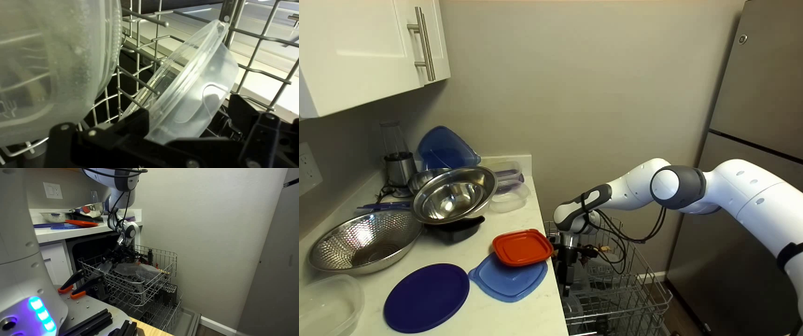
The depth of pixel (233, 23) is 22.7 cm.
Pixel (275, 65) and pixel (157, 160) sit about 45.5 cm from each other.
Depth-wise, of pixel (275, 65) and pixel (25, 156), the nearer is pixel (25, 156).
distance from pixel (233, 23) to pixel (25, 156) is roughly 31.6 cm
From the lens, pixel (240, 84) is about 23.4 cm away.
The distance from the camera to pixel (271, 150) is 7.9 cm.
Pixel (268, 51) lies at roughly 47.0 cm from the camera.
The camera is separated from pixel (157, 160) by 7.7 cm.
